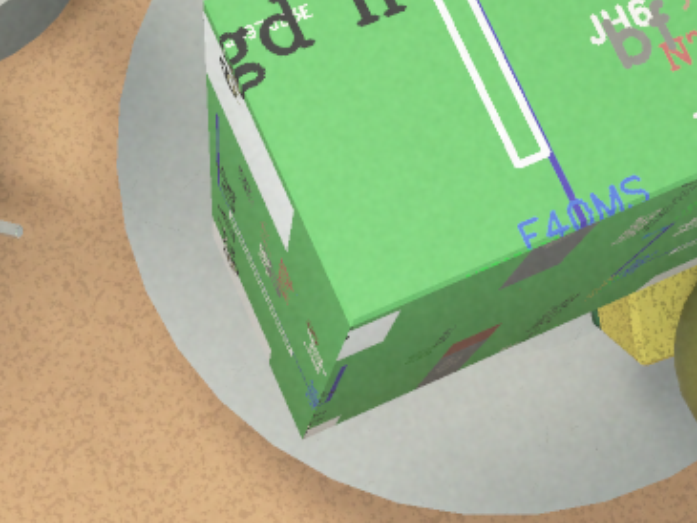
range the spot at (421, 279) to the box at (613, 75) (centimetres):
4.9
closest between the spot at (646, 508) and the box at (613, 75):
box at (613, 75)
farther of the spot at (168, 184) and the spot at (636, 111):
spot at (168, 184)
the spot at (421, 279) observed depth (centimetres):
22.8
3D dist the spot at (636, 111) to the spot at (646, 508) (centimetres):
25.9
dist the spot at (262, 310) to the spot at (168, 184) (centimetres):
15.3
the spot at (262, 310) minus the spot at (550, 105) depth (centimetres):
10.5
